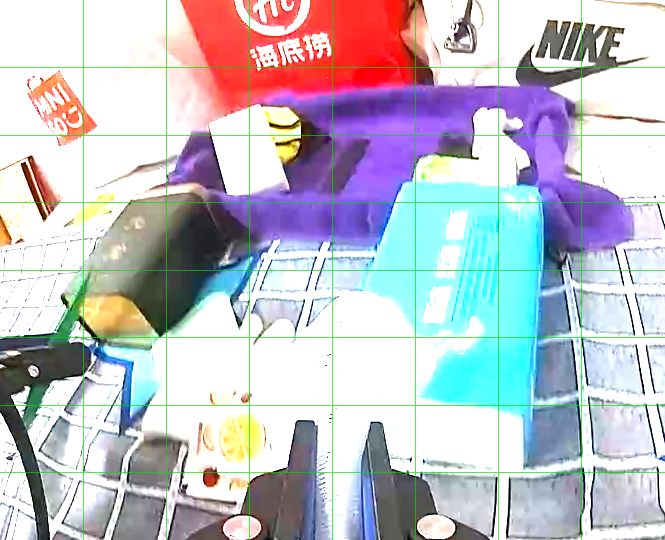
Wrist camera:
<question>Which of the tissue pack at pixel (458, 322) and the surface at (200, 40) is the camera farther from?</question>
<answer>surface at (200, 40)</answer>
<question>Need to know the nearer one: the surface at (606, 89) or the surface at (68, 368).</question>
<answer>surface at (68, 368)</answer>
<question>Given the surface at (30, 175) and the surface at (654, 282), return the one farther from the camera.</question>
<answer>surface at (30, 175)</answer>
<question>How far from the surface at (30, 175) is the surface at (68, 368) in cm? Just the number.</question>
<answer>84</answer>
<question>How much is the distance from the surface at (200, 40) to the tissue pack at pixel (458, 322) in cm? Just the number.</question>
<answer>48</answer>
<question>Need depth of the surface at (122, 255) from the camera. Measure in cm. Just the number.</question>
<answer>32</answer>
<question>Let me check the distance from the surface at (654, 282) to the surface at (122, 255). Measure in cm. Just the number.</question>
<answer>36</answer>
